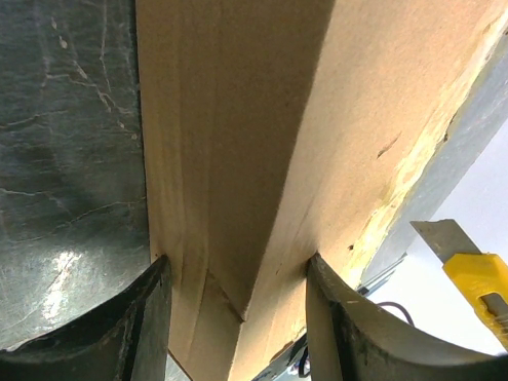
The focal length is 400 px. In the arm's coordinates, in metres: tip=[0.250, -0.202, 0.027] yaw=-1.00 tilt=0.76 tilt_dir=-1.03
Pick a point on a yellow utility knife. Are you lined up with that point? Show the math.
Yellow utility knife: at (506, 306)
Going straight down, the gripper lands at: (238, 267)
Error right in the picture: about 0.064 m
Error up in the picture: about -0.009 m
Picture right, in the arm's axes = (cos(yaw), sin(yaw)) = (cos(-1.00), sin(-1.00)) = (0.540, -0.841)
Picture up, in the arm's axes = (-sin(yaw), cos(yaw)) = (0.841, 0.540)
Move = error right * picture right + error up * picture up = 0.064 * (0.540, -0.841) + (-0.009) * (0.841, 0.540) = (0.027, -0.059) m
Target = tip + move = (0.250, -0.202) + (0.027, -0.059) = (0.277, -0.261) m
Length of the move = sqrt(0.027^2 + (-0.059)^2) = 0.065 m
Lined up (within 0.02 m)? 0.065 >= 0.02, so no
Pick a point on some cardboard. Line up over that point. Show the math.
Cardboard: at (303, 89)
Going straight down, the gripper lands at: (238, 267)
Error right in the picture: about -0.007 m (measured parallel to the ground, though from here the point appears right of the landing spot)
Error up in the picture: about 0.091 m
Picture right, in the arm's axes = (cos(yaw), sin(yaw)) = (cos(-1.00), sin(-1.00)) = (0.540, -0.841)
Picture up, in the arm's axes = (-sin(yaw), cos(yaw)) = (0.841, 0.540)
Move = error right * picture right + error up * picture up = -0.007 * (0.540, -0.841) + 0.091 * (0.841, 0.540) = (0.073, 0.055) m
Target = tip + move = (0.250, -0.202) + (0.073, 0.055) = (0.323, -0.147) m
Length of the move = sqrt(0.073^2 + 0.055^2) = 0.091 m
Lined up before moving (within 0.02 m)? 0.091 >= 0.02, so no
